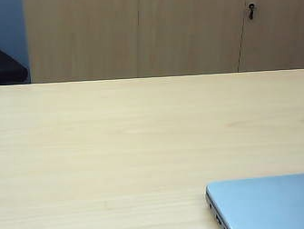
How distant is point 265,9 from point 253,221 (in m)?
1.80

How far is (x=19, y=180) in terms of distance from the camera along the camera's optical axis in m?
0.44

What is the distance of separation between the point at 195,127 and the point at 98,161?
6.11 inches

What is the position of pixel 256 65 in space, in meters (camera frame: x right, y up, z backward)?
(0.520, 0.248, -2.108)

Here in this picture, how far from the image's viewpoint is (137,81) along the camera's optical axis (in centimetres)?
73.7

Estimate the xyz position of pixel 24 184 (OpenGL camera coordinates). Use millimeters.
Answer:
(-135, -75, -429)

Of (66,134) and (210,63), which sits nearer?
(66,134)

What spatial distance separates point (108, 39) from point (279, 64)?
0.88m

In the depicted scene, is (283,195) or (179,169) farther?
(179,169)

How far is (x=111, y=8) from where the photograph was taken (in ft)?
6.03

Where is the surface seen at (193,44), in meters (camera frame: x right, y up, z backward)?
(0.199, 0.337, -1.992)

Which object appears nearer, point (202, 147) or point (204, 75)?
point (202, 147)

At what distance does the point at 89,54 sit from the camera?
6.257 feet

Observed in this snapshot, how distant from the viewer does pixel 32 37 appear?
1.82 m

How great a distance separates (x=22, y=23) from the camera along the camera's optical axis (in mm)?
2249

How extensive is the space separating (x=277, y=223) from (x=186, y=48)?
1693 mm

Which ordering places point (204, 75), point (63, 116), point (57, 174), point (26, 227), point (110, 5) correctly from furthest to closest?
point (110, 5), point (204, 75), point (63, 116), point (57, 174), point (26, 227)

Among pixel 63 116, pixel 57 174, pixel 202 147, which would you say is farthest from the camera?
pixel 63 116

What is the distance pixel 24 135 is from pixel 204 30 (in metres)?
1.56

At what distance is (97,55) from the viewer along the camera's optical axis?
191.7 cm

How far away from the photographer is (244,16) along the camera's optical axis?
198.4 centimetres

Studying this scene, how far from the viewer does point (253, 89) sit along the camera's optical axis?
0.70 meters

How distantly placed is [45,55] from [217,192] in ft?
5.30
